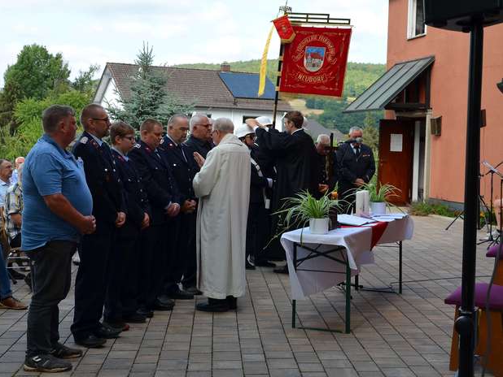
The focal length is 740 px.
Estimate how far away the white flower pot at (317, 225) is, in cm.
684.0
